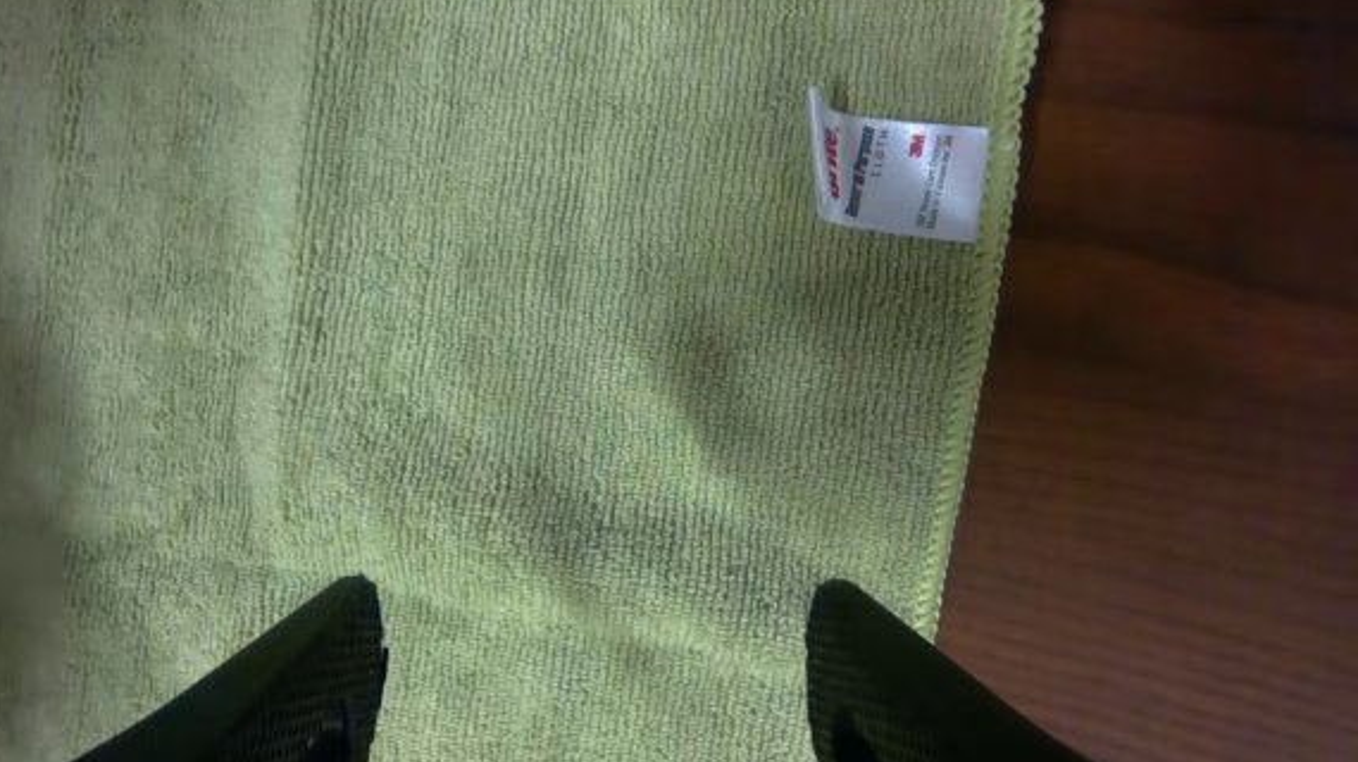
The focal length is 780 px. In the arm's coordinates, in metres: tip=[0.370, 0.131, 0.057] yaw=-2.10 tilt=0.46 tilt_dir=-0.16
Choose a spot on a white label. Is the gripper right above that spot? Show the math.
White label: at (899, 170)
Going straight down, the gripper lands at: (646, 522)
Error right in the image ≈ 0.050 m
Error up in the image ≈ 0.072 m
Image right, in the arm's axes = (cos(yaw), sin(yaw)) = (cos(-2.10), sin(-2.10)) = (-0.505, -0.863)
Image up, in the arm's axes = (-sin(yaw), cos(yaw)) = (0.863, -0.505)
Move = error right × image right + error up × image up = 0.050 × (-0.505, -0.863) + 0.072 × (0.863, -0.505) = (0.037, -0.080) m
Target = tip + move = (0.370, 0.131) + (0.037, -0.080) = (0.407, 0.051) m
Distance to move = √(0.037² + (-0.080)²) = 0.088 m
Lined up (within 0.02 m)? 0.088 ≥ 0.02, so no
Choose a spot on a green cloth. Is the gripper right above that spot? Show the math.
Green cloth: at (349, 284)
Going straight down, the gripper lands at: (646, 522)
Error right in the image ≈ -0.066 m
Error up in the image ≈ 0.050 m
Image right, in the arm's axes = (cos(yaw), sin(yaw)) = (cos(-2.10), sin(-2.10)) = (-0.505, -0.863)
Image up, in the arm's axes = (-sin(yaw), cos(yaw)) = (0.863, -0.505)
Move = error right × image right + error up × image up = -0.066 × (-0.505, -0.863) + 0.050 × (0.863, -0.505) = (0.076, 0.032) m
Target = tip + move = (0.370, 0.131) + (0.076, 0.032) = (0.446, 0.163) m
Distance to move = √(0.076² + 0.032²) = 0.082 m
Lined up (within 0.02 m)? 0.082 ≥ 0.02, so no
